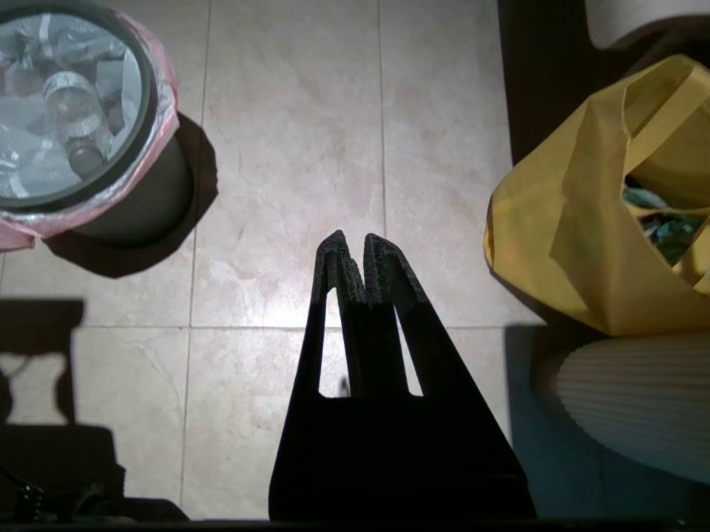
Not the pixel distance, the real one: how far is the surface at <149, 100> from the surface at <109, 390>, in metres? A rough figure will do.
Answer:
0.44 m
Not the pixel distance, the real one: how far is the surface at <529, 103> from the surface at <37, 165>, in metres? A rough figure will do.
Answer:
0.73 m
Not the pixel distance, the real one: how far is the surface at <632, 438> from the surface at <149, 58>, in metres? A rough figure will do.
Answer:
0.66 m
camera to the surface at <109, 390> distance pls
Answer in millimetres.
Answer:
697 mm
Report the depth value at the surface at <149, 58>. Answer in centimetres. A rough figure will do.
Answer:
52 cm
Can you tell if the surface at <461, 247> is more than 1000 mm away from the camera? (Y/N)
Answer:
N
